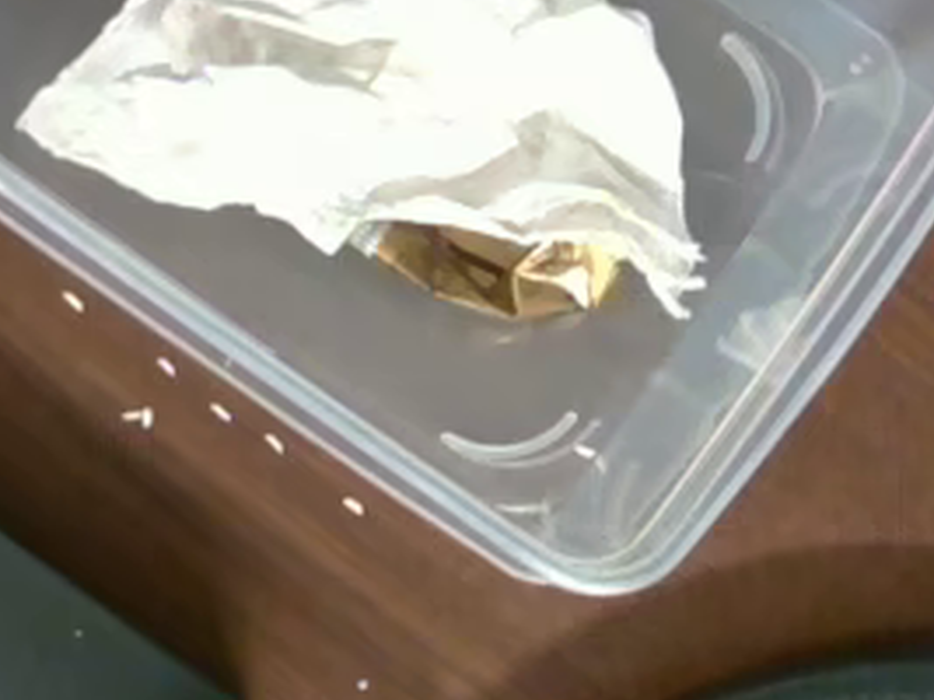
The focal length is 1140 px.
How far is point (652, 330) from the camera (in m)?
0.327
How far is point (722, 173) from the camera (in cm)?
33.4
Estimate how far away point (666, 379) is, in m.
0.325
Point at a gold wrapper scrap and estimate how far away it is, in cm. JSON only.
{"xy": [512, 281], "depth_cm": 29.9}
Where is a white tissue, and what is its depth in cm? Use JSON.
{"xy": [365, 68], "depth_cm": 29.2}
